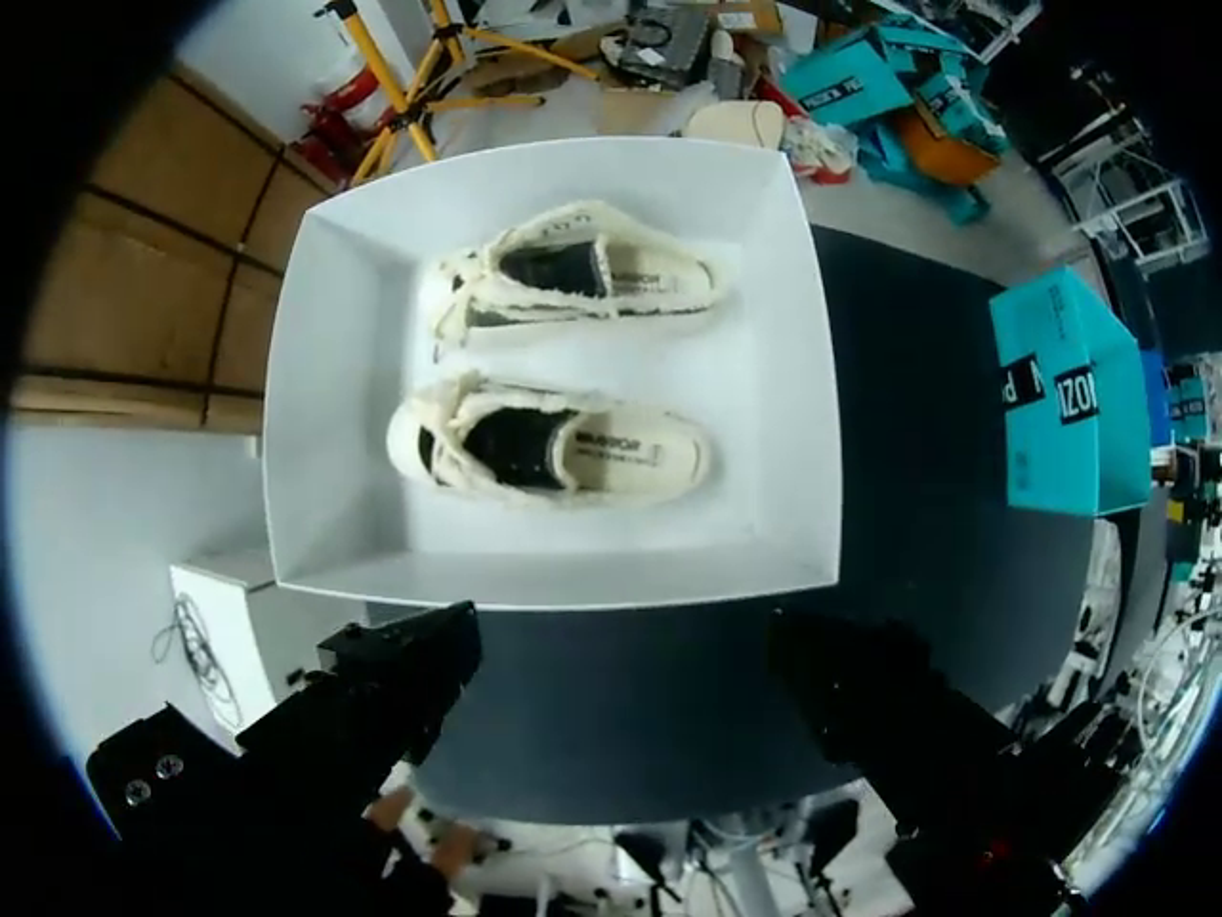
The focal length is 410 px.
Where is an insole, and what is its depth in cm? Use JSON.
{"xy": [625, 453], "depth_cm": 31.8}
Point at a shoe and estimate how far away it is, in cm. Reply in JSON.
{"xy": [516, 444], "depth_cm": 27.8}
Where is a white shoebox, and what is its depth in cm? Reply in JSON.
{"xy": [358, 533], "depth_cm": 31.8}
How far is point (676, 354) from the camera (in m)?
0.342
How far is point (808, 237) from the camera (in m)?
0.202
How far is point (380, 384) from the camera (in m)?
0.341
